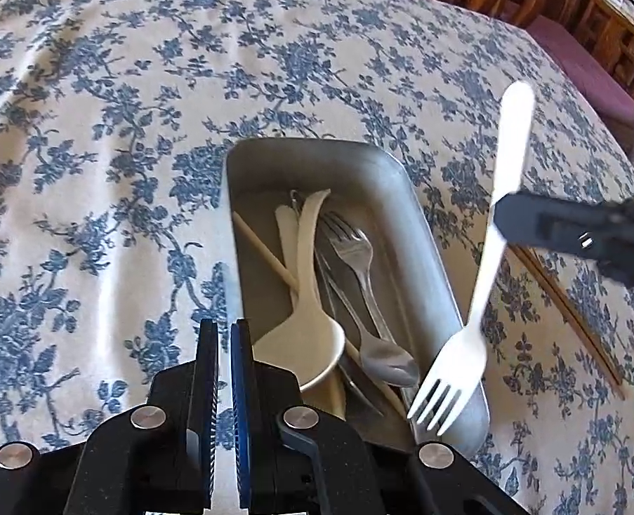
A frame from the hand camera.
Relative to the surface at <10, 351>, how far back does the surface at <439, 30> sit (mm)? Leave out the unit.
384
Checking: how far is the surface at <569, 384> from the surface at <439, 30> (mm)? Leave out the unit.
524
How far from the camera would you say the surface at <569, 384> is (mm)? Leave out the unit.
295
Which sits closer to the camera, the surface at <550, 22> or the surface at <489, 315>, in this frame?
surface at <489, 315>
